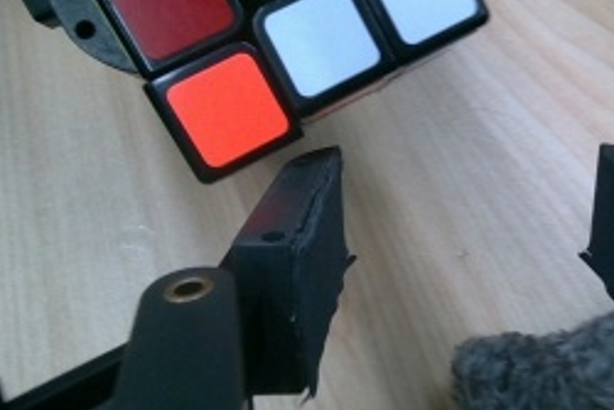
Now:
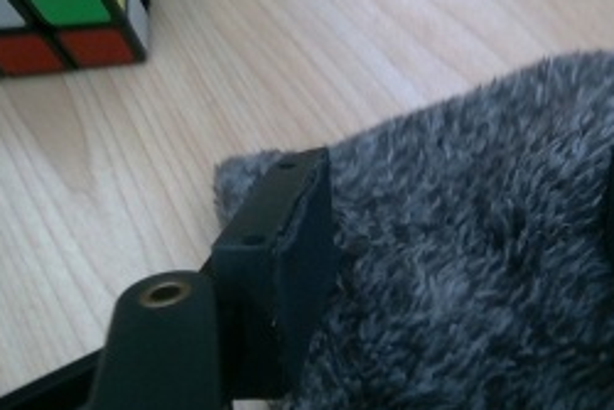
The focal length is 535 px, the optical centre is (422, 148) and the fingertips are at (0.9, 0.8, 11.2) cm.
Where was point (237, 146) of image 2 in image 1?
[490, 306]
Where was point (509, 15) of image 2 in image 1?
out of view
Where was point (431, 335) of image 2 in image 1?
out of view
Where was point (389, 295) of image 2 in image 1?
out of view
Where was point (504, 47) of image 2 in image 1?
out of view
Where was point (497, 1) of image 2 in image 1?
out of view
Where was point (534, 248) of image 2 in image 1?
out of view
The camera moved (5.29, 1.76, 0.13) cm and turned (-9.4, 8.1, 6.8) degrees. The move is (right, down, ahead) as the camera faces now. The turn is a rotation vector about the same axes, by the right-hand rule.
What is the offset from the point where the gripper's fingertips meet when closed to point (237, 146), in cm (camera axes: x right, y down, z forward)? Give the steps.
Match in image 1: (490, 306)
Lens distortion: small
Without the rotation = (490, 306) rotated by (9.4, -8.1, -6.8) degrees = (425, 209)
Parallax in x = 425 − 237 = 188 px
Pixels from centre = 425 − 422 = 3 px
Depth = (focal length × move right − pixels from centre × move ahead) / parallax = (535 × 5.29 − 3 × 0.13) / 188 = (2830.15 − 0.39) / 188 = 2829.76 / 188 = 15.1 cm
Right of the camera = (x − centre x) × depth / focal length = (237 − 422) × 15.1 / 535 = -5.2 cm
Down from the camera = (y − centre y) × depth / focal length = (146 − 148) × 15.1 / 535 = -0.1 cm
Offset = (right, down, depth) − fingertips = (-5.2, -0.1, 15.1) − (0.9, 0.8, 11.2) = (-6.1, -0.9, 3.9) cm
Between the fingers? no
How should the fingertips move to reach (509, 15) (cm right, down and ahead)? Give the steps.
Match in image 1: out of view, so can't triangulate
Depth by eye ≈ 17.6 cm
Right of the camera = (x − centre x) × depth / focal length = (509 − 422) × 17.6 / 535 = 2.9 cm
Down from the camera = (y − centre y) × depth / focal length = (15 − 148) × 17.6 / 535 = -4.4 cm
Offset = (right, down, depth) − fingertips = (2.9, -4.4, 17.6) − (0.9, 0.8, 11.2) = (2.0, -5.2, 6.4) cm
Between the fingers? no
